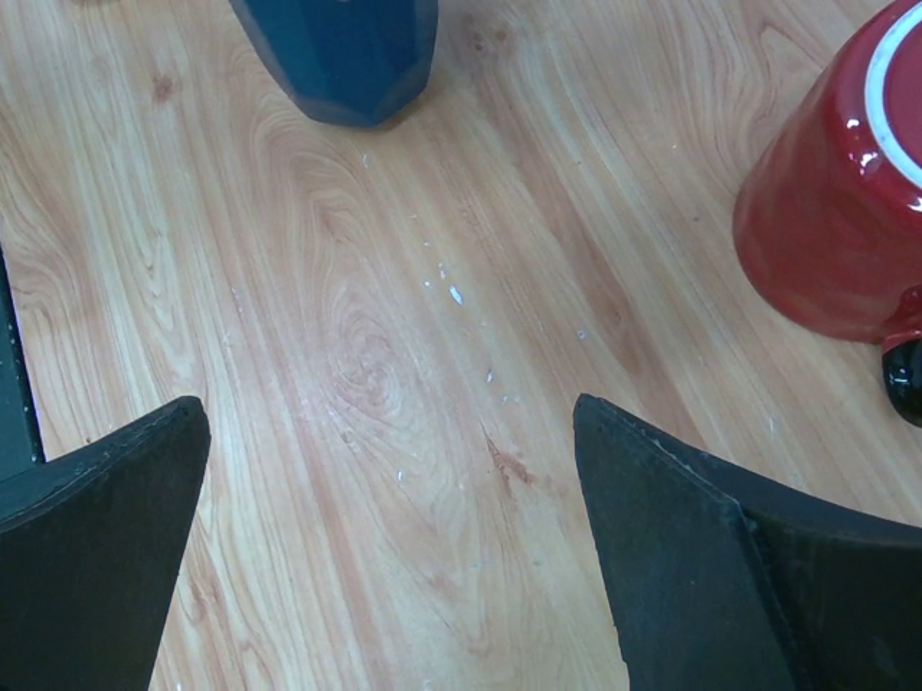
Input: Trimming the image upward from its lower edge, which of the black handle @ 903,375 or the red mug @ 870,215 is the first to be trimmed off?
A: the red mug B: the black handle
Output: B: the black handle
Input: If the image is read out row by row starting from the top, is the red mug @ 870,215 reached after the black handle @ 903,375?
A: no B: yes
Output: A: no
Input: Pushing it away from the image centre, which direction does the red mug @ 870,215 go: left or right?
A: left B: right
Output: B: right
